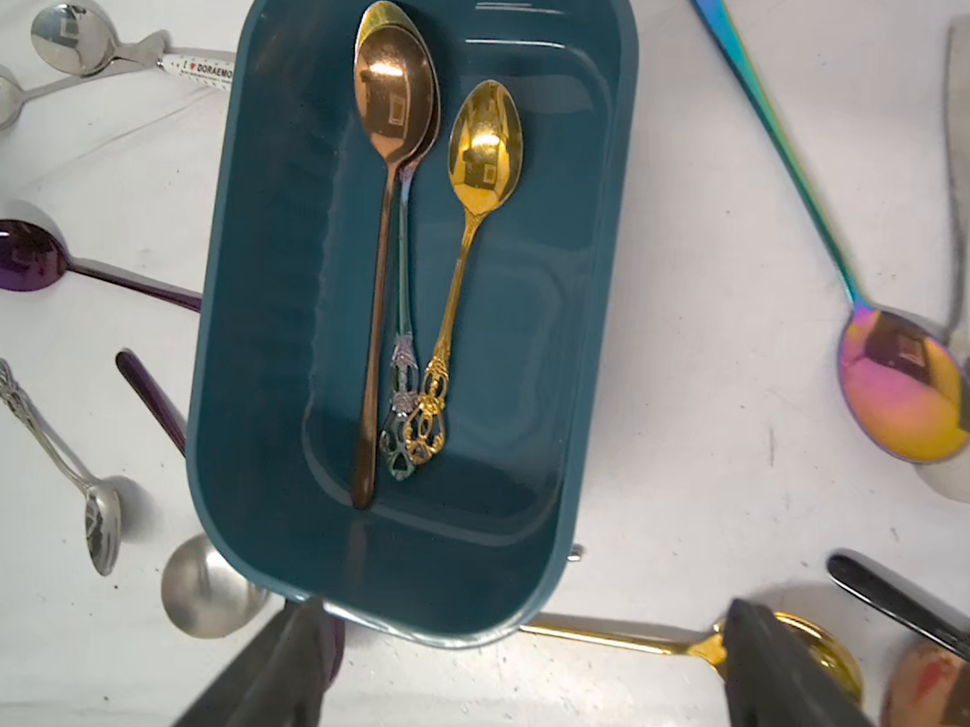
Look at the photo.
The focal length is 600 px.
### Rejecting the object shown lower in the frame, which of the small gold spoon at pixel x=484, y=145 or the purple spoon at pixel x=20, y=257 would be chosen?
The small gold spoon.

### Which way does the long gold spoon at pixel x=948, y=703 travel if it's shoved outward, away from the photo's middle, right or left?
Right.

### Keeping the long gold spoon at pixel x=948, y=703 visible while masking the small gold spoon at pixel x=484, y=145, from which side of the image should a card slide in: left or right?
Left.

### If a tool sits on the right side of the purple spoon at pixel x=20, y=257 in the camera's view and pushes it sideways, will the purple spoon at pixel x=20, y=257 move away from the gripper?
Yes.

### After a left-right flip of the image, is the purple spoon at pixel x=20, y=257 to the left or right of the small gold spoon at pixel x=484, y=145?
Right.

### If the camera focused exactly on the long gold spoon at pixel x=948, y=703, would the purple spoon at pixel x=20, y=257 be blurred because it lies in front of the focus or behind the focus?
Behind the focus.

